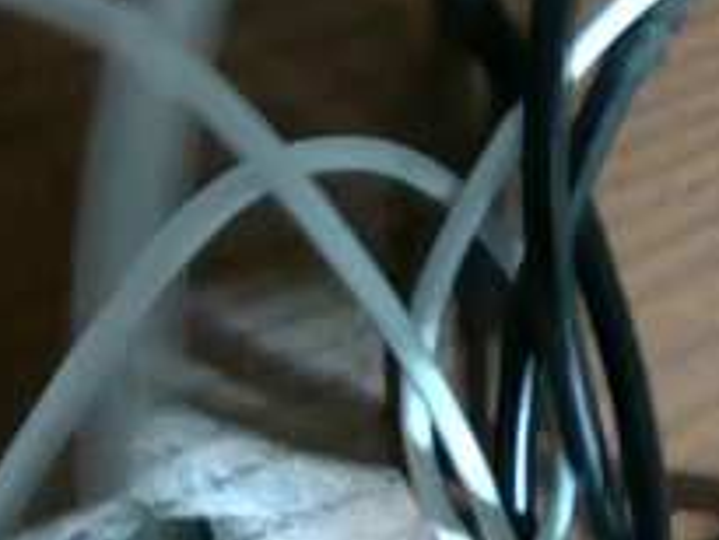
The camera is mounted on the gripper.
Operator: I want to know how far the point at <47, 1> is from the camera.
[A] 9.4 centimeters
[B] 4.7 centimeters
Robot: [A]
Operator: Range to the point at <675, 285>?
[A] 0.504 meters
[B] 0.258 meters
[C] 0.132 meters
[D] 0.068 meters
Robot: [C]
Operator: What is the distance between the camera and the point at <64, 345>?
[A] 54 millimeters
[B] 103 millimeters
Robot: [B]
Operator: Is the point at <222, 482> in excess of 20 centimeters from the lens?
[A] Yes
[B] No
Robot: [B]
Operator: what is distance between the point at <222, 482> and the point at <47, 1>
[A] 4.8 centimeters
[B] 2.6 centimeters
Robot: [A]
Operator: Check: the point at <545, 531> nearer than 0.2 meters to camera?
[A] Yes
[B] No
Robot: [A]
